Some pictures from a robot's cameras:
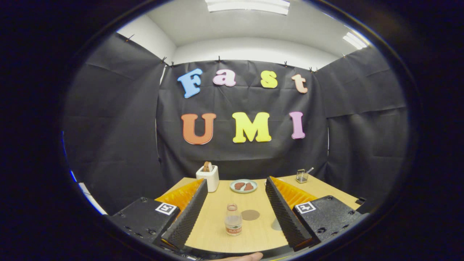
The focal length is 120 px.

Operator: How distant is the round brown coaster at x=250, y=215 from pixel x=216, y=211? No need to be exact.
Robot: They're about 173 mm apart.
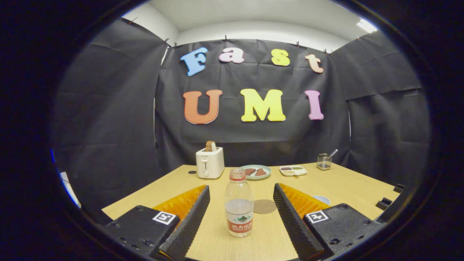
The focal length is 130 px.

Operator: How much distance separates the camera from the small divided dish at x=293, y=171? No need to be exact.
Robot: Roughly 659 mm.
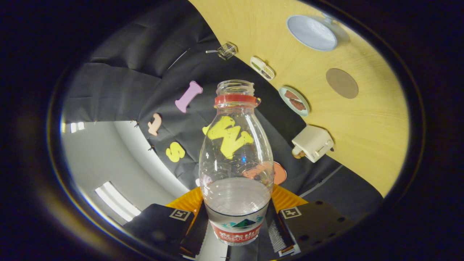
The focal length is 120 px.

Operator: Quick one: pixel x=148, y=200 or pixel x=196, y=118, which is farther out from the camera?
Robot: I think pixel x=148, y=200.
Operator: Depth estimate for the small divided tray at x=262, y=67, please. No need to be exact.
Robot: 497 mm.
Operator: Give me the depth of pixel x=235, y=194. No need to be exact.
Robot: The camera is 73 mm from pixel x=235, y=194.
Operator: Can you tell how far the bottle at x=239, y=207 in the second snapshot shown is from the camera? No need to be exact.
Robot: 199 mm from the camera.
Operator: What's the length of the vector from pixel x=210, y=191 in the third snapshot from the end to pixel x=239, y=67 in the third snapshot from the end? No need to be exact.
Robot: Straight line: 1320 mm.
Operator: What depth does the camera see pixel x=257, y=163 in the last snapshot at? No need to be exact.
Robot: Close to 76 mm.
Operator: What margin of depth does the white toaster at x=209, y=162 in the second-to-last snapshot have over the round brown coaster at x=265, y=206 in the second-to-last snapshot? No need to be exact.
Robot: By about 293 mm.
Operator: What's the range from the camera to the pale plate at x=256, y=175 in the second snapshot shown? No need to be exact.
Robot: I'd say 653 mm.
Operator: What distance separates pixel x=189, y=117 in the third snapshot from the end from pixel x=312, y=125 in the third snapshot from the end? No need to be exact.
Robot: They're about 1229 mm apart.
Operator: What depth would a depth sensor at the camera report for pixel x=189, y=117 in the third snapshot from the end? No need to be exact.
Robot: Roughly 988 mm.
